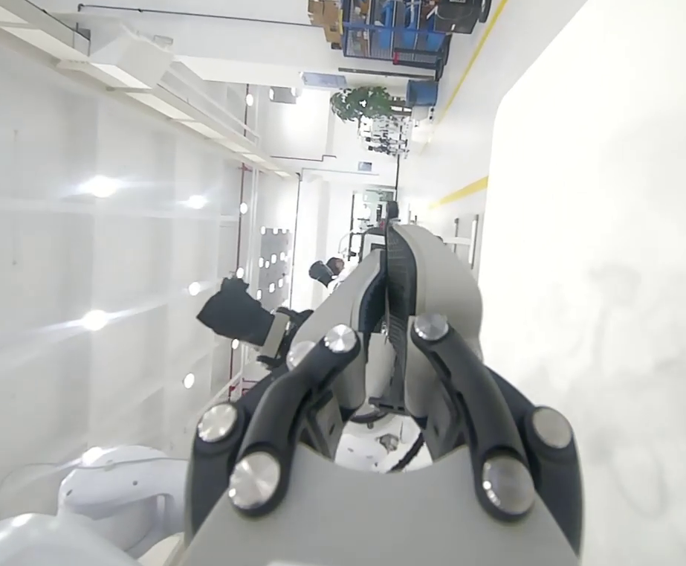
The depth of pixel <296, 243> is 7.52 m.
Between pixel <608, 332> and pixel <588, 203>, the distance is 0.13 m.
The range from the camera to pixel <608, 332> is 0.27 m.
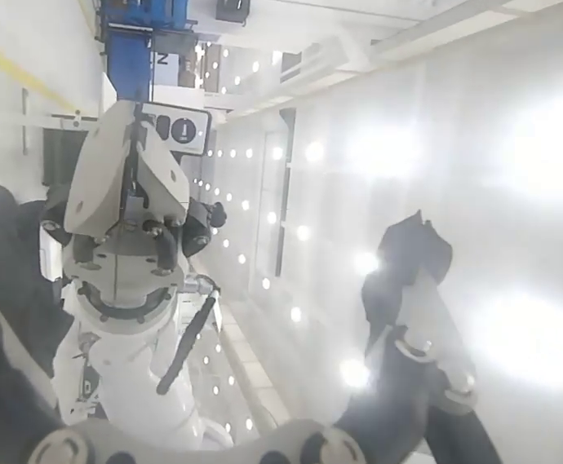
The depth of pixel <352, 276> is 5.31 m.
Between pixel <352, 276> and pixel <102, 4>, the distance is 5.19 m.
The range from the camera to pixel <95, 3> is 4.46 m.
